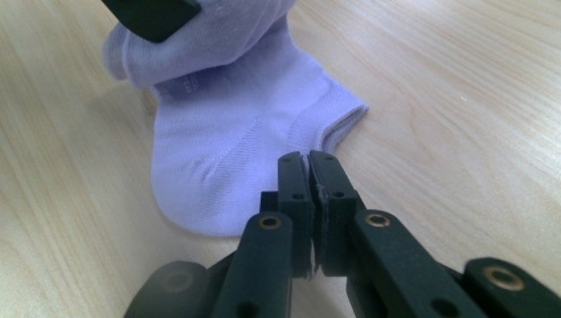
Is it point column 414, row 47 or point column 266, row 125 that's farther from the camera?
point column 414, row 47

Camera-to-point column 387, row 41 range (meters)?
0.171

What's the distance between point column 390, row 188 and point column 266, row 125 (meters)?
0.060

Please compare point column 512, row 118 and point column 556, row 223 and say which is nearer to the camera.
point column 556, row 223

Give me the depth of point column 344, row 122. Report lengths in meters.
0.126

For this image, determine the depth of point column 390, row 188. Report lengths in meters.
0.123

